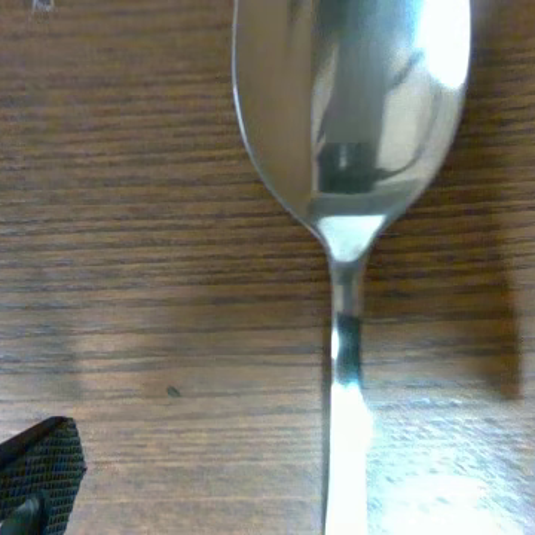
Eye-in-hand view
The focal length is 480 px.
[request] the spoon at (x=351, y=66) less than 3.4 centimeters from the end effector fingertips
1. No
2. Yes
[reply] 1
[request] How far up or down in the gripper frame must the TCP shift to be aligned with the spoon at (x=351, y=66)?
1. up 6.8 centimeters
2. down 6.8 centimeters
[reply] 1
